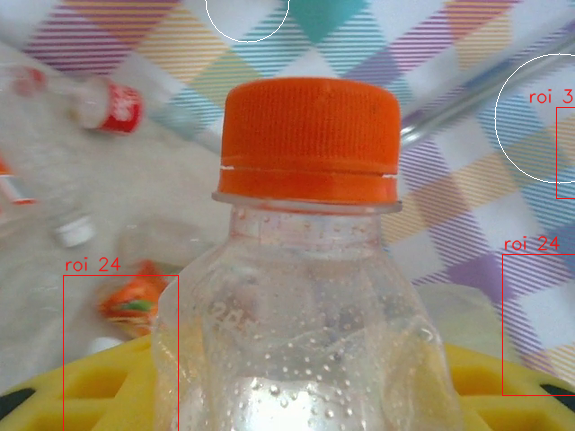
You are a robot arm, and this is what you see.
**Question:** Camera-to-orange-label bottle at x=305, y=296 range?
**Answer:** The range from the camera to the orange-label bottle at x=305, y=296 is 0.066 m.

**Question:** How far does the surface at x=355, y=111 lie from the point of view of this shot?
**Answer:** Looking through the camera, the surface at x=355, y=111 is about 0.066 m away.

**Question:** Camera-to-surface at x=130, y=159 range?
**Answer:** The camera sees the surface at x=130, y=159 at a depth of 0.467 m.

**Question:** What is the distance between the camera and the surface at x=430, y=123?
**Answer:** The range from the camera to the surface at x=430, y=123 is 0.728 m.

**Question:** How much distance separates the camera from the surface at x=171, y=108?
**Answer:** The surface at x=171, y=108 has a depth from the camera of 0.541 m.

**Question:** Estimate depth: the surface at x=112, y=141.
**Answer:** The camera sees the surface at x=112, y=141 at a depth of 0.453 m.

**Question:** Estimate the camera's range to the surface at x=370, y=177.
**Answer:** The depth of the surface at x=370, y=177 is 0.070 m.

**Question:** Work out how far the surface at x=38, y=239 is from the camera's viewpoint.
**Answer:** The range from the camera to the surface at x=38, y=239 is 0.324 m.

